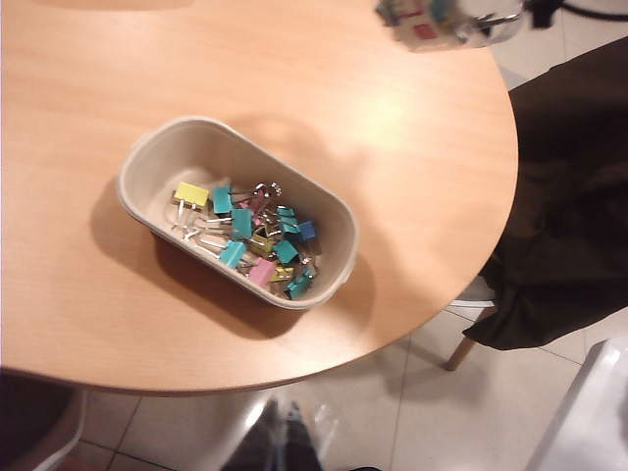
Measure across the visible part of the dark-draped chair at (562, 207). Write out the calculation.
Physical size ≈ 52.6 cm
Opposite edges: (535, 345), (595, 49)
Size in pixels = sqrt((595 - 535)^2 + (345 - 49)^2) = 302 px
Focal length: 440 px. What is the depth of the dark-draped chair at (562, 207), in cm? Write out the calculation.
Depth = focal length * physical size / size in pixels = 440 * 52.6 / 302 = 76.6 cm
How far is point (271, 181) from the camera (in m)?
0.387
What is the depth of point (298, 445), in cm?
8.1
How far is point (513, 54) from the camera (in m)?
2.029
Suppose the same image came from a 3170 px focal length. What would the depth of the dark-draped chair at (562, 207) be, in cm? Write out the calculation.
Depth = focal length * physical size / size in pixels = 3170 * 52.6 / 302 = 552.1 cm
